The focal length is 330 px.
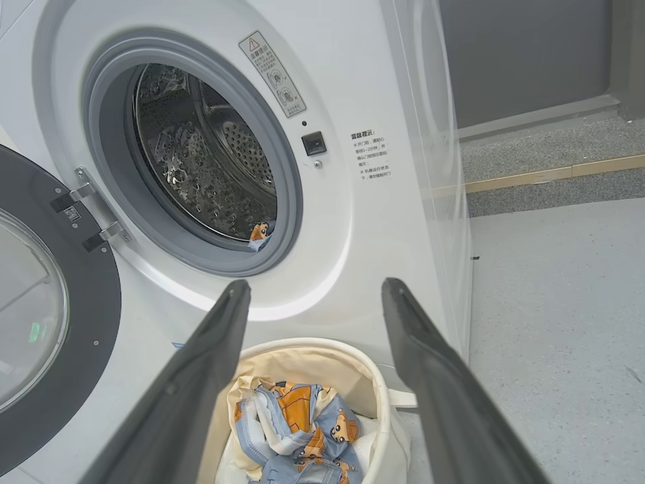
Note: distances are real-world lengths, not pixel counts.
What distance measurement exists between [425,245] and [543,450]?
369 millimetres

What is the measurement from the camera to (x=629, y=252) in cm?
70.9

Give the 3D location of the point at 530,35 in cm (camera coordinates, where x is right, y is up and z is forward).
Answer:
(59.9, 59.5, 94.4)

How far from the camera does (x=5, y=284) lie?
1.370 feet

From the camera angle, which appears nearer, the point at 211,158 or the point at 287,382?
the point at 287,382

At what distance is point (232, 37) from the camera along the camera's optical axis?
1.016 feet

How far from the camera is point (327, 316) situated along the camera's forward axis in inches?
18.83

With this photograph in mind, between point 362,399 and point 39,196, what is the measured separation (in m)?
0.55

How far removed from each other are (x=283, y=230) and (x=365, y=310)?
0.15m

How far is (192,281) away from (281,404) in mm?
255

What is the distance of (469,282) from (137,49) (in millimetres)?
675

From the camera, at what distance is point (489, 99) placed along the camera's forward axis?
3.472 feet

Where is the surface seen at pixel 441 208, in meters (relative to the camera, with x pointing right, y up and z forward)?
(0.148, 0.042, 0.419)

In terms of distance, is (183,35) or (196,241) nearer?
(183,35)

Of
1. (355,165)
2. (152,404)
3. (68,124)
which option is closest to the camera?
(152,404)

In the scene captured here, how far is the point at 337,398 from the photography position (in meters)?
0.48

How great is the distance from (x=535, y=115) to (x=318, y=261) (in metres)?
1.01

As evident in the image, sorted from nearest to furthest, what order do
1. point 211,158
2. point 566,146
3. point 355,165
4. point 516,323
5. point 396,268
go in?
point 355,165
point 396,268
point 516,323
point 211,158
point 566,146

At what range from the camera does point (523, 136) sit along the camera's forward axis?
104.4 centimetres

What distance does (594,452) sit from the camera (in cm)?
43.9

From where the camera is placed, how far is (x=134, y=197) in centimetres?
52.0

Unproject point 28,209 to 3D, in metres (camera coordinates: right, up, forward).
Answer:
(-0.401, 0.044, 0.434)
